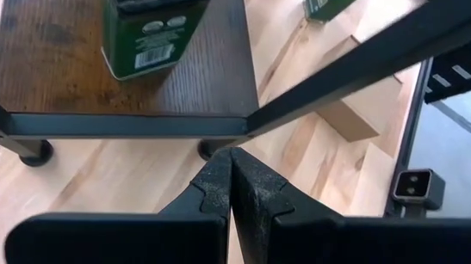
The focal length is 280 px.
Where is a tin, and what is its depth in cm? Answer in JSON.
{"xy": [151, 18], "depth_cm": 15.8}
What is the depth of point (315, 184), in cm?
36.2
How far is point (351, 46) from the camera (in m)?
0.387
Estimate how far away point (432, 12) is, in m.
0.098
